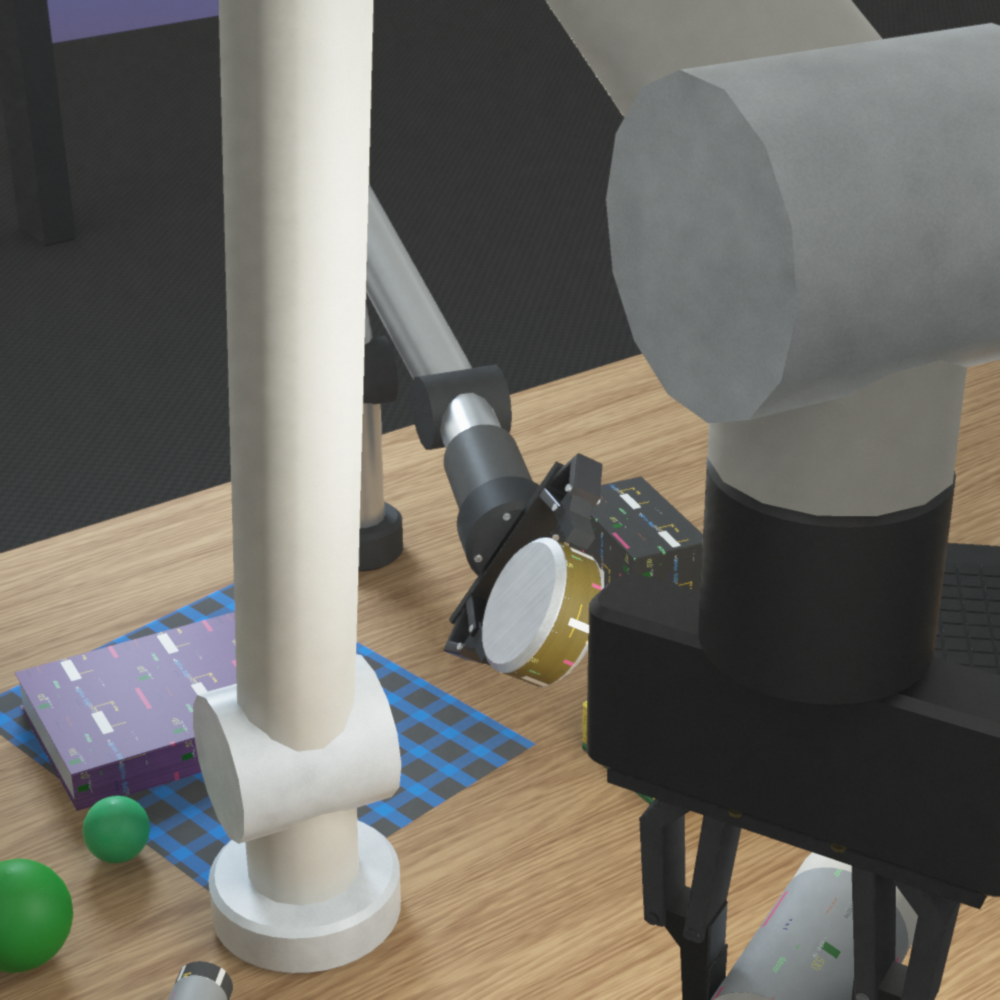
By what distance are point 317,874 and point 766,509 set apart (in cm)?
67.0

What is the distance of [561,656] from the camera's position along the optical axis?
1070 millimetres

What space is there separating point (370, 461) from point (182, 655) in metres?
0.234

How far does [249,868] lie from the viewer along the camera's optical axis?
1.125 meters

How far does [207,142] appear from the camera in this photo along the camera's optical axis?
4.859m

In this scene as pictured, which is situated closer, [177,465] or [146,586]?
[146,586]

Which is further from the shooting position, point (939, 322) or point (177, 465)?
point (177, 465)

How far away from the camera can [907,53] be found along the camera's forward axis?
0.465 meters

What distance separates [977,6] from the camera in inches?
239.94

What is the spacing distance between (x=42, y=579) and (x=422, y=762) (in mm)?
406

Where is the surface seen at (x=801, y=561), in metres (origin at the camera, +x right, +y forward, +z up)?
(0.081, 0.497, -0.017)

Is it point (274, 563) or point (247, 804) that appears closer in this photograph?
point (274, 563)

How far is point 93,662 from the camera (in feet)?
4.426

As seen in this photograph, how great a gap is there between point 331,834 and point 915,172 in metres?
0.737

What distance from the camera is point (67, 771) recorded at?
4.111 ft

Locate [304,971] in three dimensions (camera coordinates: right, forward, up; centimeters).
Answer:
(-11.7, 110.4, -28.2)

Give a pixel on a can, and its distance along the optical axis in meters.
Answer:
(541,612), 1.067 meters

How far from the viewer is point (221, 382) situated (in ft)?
11.666
